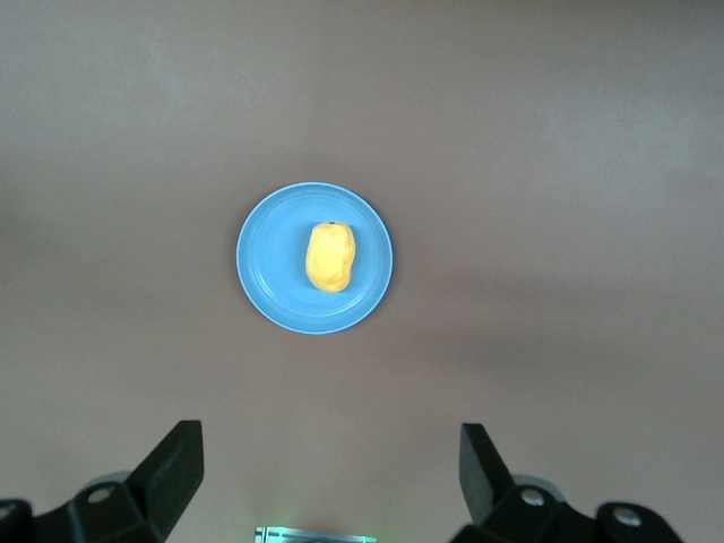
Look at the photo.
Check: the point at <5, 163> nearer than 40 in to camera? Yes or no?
Yes
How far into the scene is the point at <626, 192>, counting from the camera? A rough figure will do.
The point at <626, 192> is at a depth of 23 in.
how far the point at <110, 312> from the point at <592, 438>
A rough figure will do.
The distance of the point at <110, 312> from the point at <592, 438> is about 29 in.
